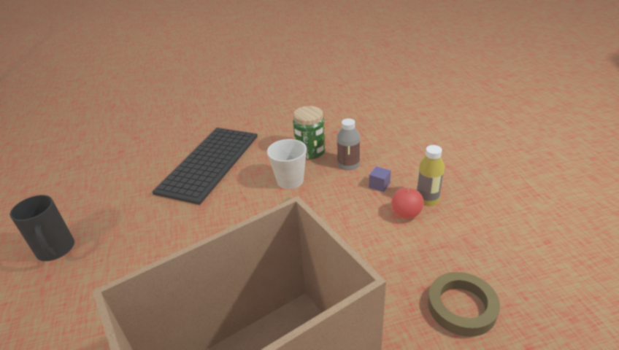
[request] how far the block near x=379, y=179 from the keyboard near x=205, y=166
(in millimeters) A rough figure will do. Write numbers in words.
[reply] Four hundred thirty-two millimetres
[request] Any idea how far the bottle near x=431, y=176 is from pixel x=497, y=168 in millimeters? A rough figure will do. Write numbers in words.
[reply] Two hundred forty-four millimetres
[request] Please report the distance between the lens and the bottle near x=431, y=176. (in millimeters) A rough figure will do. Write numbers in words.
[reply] Nine hundred two millimetres
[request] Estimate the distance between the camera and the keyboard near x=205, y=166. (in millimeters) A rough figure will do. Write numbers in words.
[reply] One thousand ninety-one millimetres
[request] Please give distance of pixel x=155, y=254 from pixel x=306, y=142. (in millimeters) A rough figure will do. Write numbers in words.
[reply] Four hundred thirty-four millimetres
